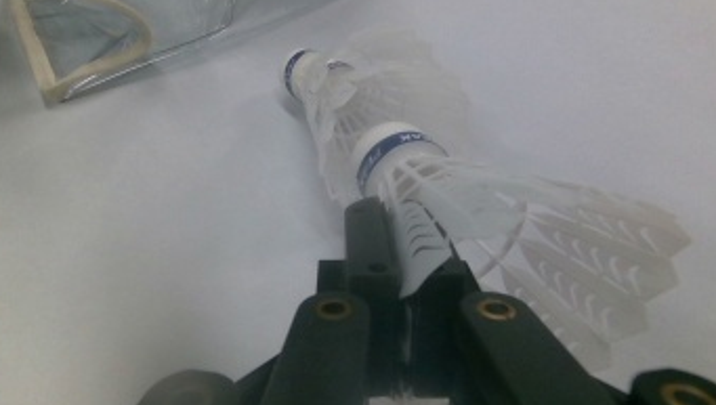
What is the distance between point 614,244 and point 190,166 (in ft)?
0.58

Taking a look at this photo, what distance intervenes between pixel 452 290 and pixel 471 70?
191mm

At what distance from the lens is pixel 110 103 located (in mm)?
253

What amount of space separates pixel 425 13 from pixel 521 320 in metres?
0.26

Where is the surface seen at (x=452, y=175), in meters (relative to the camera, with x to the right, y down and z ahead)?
(0.024, -0.007, 0.118)

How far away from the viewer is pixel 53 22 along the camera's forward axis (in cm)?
31.6

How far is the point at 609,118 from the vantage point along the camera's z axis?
0.21 meters

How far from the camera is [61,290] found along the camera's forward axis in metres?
0.17

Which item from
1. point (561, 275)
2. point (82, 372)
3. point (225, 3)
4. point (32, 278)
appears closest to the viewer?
point (561, 275)

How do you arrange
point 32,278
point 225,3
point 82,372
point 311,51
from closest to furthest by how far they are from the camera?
point 82,372, point 32,278, point 311,51, point 225,3

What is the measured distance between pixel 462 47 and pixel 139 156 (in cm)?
18.2

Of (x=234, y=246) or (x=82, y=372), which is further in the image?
(x=234, y=246)

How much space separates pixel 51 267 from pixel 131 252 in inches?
1.31

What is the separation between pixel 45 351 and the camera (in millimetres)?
159

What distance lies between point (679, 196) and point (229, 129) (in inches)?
7.84

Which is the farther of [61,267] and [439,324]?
[61,267]

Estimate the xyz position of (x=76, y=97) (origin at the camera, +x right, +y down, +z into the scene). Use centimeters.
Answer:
(-16.3, -6.1, 25.8)

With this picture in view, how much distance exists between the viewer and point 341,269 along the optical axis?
0.284 feet

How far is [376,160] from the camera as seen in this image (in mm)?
134

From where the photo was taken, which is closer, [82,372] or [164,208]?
[82,372]

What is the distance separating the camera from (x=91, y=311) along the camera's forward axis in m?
0.17

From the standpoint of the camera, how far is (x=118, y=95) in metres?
0.26

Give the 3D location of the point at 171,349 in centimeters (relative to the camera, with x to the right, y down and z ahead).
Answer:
(-6.5, 5.1, 15.6)
